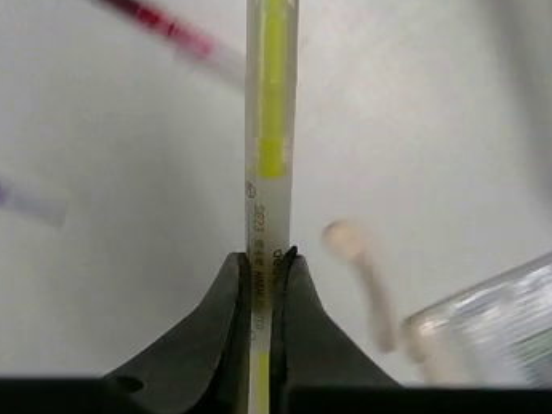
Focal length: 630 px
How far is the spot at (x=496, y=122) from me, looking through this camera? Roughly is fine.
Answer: 30 cm or so.
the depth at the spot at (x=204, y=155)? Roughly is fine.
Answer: Roughly 29 cm from the viewpoint.
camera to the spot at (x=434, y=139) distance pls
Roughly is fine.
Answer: Roughly 30 cm.
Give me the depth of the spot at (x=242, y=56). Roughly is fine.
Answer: Looks like 29 cm.
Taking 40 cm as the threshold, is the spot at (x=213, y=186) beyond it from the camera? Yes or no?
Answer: no
